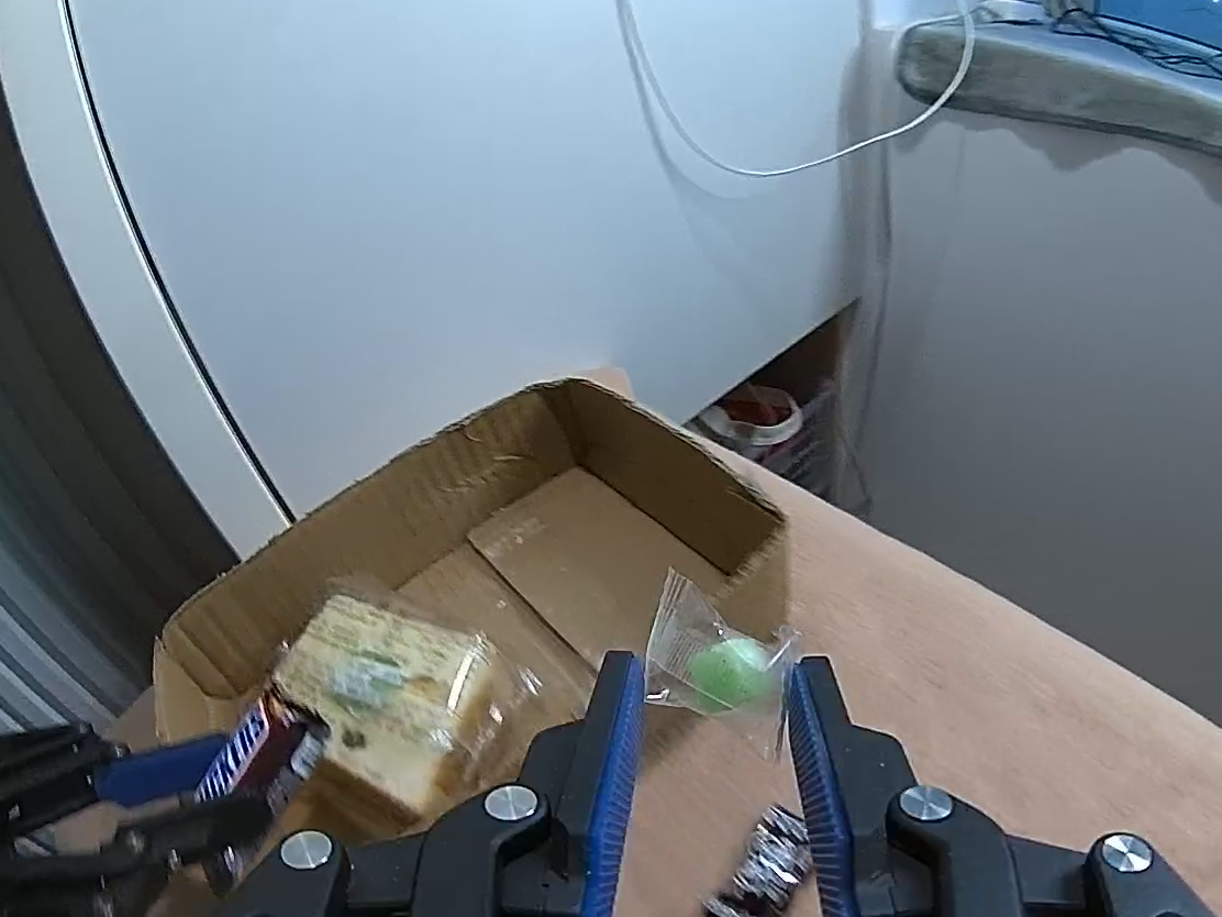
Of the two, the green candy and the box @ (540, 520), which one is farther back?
The box
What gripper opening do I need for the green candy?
1.6 centimeters
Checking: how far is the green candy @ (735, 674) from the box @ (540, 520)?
24.1 centimeters
